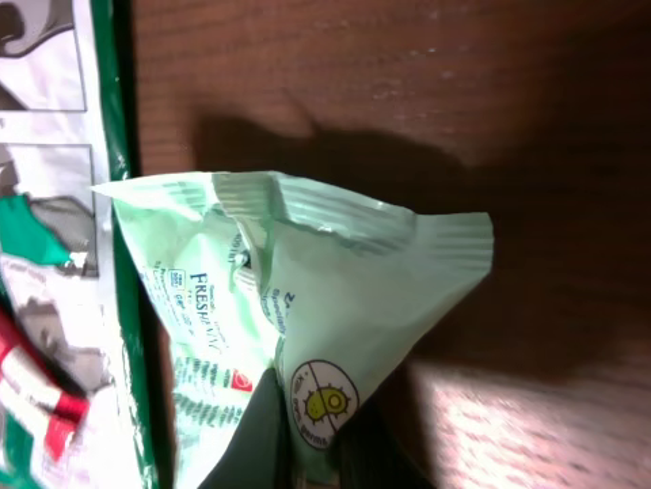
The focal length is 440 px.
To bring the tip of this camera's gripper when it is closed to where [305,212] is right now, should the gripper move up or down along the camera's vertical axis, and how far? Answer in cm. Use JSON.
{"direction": "up", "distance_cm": 4.1}

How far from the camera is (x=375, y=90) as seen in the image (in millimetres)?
90

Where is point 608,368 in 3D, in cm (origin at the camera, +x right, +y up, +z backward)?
(5.2, -2.3, -8.4)

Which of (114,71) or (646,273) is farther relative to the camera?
(114,71)

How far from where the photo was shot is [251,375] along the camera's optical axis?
3.99 inches

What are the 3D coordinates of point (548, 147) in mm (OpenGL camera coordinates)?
(39, 17, -80)

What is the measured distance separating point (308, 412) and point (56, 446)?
0.433 ft

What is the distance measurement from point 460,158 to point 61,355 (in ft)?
0.45

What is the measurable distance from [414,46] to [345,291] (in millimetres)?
48

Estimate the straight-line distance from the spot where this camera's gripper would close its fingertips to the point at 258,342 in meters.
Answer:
0.02

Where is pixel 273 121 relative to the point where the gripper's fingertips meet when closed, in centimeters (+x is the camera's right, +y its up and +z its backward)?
(-0.7, 6.3, -0.7)

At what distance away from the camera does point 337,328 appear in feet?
0.26

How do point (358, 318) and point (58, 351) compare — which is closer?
point (358, 318)

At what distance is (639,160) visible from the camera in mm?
75

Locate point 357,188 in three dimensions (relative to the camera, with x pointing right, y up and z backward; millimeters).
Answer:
(7, 12, -97)

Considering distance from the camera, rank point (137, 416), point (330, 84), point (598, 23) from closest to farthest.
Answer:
point (598, 23), point (330, 84), point (137, 416)

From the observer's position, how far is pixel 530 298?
87mm

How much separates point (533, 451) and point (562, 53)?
78mm

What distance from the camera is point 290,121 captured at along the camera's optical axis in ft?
0.33

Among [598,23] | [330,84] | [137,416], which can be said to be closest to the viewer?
[598,23]

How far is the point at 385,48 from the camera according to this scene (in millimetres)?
87

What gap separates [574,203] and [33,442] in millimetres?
196

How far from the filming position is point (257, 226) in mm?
90

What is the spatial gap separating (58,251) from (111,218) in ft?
0.07

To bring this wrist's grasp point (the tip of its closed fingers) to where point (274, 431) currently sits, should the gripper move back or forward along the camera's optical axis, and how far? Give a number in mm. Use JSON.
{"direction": "back", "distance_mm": 28}

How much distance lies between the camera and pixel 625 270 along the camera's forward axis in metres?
0.08

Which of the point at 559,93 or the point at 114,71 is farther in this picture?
the point at 114,71
